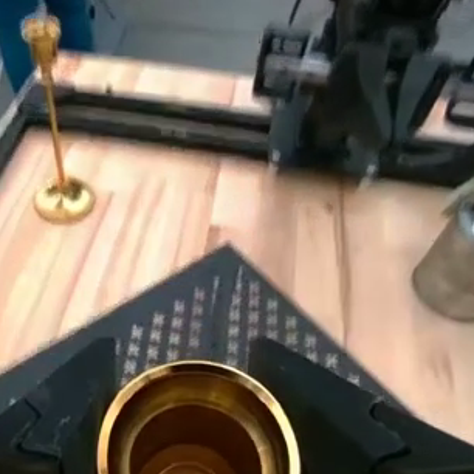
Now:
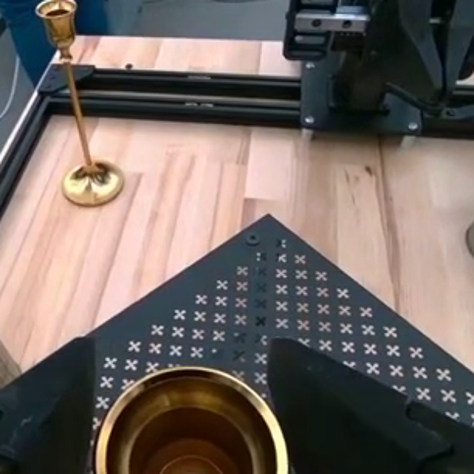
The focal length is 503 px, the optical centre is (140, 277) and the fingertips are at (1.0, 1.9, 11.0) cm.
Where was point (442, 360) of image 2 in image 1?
[382, 392]
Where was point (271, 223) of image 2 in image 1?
[233, 251]
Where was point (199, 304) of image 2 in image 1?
[156, 324]
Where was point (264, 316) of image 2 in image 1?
[217, 340]
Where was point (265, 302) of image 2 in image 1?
[219, 327]
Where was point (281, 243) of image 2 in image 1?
[238, 271]
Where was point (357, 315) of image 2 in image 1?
[303, 343]
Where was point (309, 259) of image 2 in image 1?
[262, 287]
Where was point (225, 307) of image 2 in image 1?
[181, 329]
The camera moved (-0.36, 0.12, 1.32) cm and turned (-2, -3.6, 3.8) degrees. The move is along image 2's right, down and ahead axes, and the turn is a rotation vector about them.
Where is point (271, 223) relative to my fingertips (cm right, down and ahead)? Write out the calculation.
Same point in image 1: (233, 251)
Lens distortion: small
Without the rotation = (233, 251) rotated by (2, 3.6, -3.8) degrees = (264, 226)
Disparity in x = 264 - 271 = -7 px, too small to triangulate
Estimated depth ≈ 31.8 cm
Right of the camera = (x - centre x) · depth / focal length = (271 - 140) · 31.8 / 503 = 8.3 cm
Down from the camera = (y - centre y) · depth / focal length = (223 - 277) · 31.8 / 503 = -3.4 cm
Offset = (right, down, depth) - fingertips = (8.3, -3.4, 31.8) - (1.0, 1.9, 11.0) = (7.3, -5.3, 20.8) cm
Is that point where the fingertips would close? no
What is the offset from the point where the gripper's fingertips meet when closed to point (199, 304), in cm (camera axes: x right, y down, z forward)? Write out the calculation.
Same point in image 1: (156, 324)
Lens distortion: small
Without the rotation = (156, 324) rotated by (2, 3.6, -3.8) degrees = (190, 304)
Disparity in x = 190 - 199 = -9 px, too small to triangulate
Estimated depth ≈ 28.7 cm
Right of the camera = (x - centre x) · depth / focal length = (199 - 140) · 28.7 / 503 = 3.4 cm
Down from the camera = (y - centre y) · depth / focal length = (304 - 277) · 28.7 / 503 = 1.5 cm
Offset = (right, down, depth) - fingertips = (3.4, 1.5, 28.7) - (1.0, 1.9, 11.0) = (2.4, -0.4, 17.7) cm
Is that point where the fingertips would close? no
